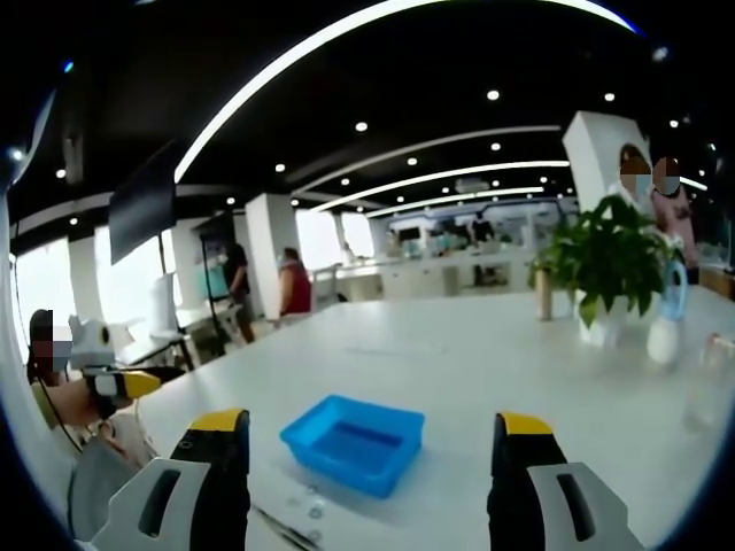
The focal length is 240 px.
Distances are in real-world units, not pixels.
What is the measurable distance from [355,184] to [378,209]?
0.79 metres

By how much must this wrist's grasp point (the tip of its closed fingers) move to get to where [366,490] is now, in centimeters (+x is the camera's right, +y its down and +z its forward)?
(-0.8, 16.6, 9.2)

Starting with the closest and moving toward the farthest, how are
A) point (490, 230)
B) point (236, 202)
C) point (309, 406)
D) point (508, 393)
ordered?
point (508, 393), point (309, 406), point (236, 202), point (490, 230)

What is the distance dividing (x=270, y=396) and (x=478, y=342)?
1.742 ft

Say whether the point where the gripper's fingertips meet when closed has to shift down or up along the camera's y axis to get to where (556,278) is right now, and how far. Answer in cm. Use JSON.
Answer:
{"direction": "up", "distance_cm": 10.2}

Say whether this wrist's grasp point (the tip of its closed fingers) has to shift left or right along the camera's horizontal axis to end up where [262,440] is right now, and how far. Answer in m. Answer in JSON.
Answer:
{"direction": "left", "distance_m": 0.189}

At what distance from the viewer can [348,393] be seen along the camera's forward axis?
0.47 meters

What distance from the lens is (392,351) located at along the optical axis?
644 millimetres

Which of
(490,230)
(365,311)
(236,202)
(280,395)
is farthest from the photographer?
(490,230)

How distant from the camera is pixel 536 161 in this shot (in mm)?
3312

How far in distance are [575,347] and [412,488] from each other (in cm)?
48.8

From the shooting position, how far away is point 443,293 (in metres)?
2.68

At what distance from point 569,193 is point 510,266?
3.70 metres

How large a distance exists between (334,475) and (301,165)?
158.95 inches

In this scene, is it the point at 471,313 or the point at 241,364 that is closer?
the point at 241,364

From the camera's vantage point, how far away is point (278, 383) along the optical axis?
54.2 centimetres

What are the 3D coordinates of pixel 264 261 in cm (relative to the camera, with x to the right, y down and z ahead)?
(-193.9, -62.5, 414.9)

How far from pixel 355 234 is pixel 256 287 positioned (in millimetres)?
2428

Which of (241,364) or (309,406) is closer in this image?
(309,406)

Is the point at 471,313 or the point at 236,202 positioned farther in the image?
the point at 236,202

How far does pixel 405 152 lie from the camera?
336.0 cm

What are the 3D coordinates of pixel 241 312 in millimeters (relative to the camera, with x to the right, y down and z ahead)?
(-1370, 187, 2338)

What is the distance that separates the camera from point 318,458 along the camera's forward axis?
0.25 metres

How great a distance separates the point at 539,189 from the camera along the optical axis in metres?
4.11

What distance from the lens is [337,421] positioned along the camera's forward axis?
1.206 ft

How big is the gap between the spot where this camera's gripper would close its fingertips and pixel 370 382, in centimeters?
39.5

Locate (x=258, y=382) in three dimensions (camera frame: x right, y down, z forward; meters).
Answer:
(-0.288, 0.226, 0.555)
